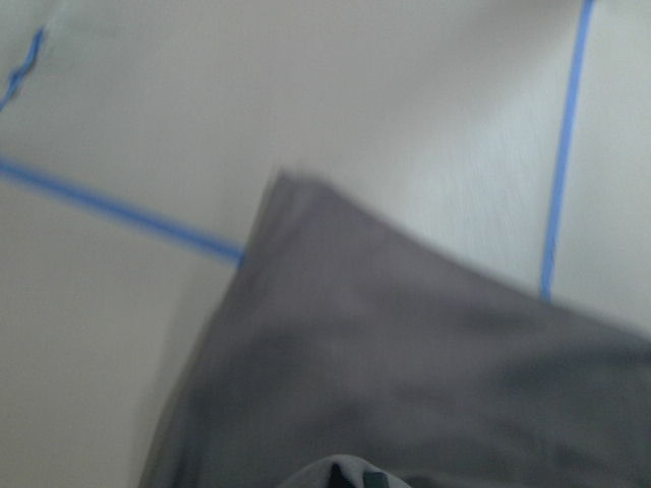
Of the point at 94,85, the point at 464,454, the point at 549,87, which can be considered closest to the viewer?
the point at 464,454

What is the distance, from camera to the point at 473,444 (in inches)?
10.91

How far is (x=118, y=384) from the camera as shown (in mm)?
250

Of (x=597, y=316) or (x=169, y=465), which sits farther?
(x=597, y=316)

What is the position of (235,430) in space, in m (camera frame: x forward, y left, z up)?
(0.253, 0.048, -0.098)

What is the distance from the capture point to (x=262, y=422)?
0.255 meters

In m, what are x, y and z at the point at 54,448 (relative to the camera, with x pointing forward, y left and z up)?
(0.235, 0.135, -0.101)

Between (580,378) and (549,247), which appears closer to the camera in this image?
(580,378)

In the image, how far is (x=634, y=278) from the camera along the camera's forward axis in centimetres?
34.4

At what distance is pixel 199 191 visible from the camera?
29.4 centimetres

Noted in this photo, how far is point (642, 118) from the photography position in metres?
0.397

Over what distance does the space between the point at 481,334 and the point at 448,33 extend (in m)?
0.240

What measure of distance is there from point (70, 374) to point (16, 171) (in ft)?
0.403

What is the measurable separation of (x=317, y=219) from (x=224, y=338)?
94 mm

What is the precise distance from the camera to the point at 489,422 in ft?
0.933

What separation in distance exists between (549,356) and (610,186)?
0.499ft

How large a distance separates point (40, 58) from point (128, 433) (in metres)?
0.236

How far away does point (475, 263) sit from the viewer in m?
0.319

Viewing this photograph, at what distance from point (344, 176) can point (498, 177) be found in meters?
0.118

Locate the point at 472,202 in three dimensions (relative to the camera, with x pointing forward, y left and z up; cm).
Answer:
(33.4, -10.3, 3.1)

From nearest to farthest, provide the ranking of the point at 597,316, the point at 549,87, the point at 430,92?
the point at 597,316
the point at 430,92
the point at 549,87

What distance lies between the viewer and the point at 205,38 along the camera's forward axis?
32.9 centimetres

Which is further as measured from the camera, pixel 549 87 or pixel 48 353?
pixel 549 87
